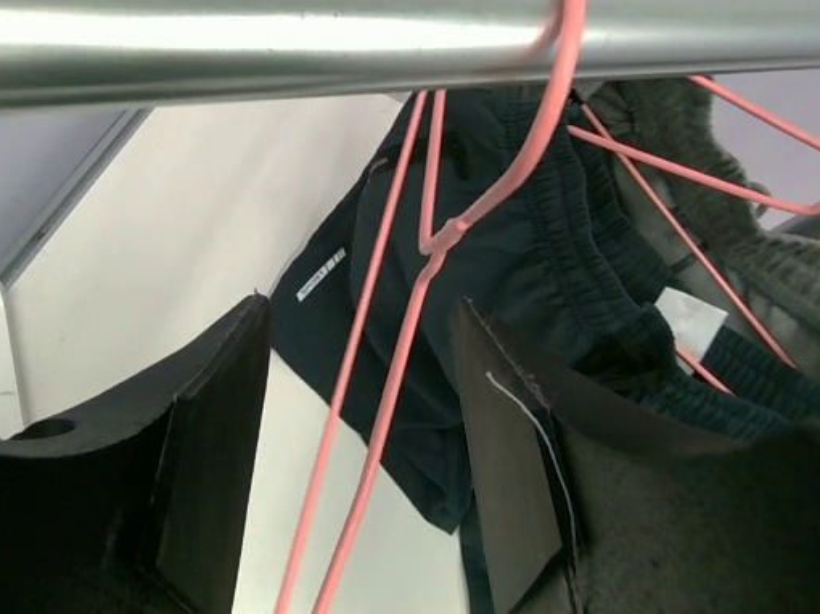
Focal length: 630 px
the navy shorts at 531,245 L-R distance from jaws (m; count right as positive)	0.092
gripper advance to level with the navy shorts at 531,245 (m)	0.147
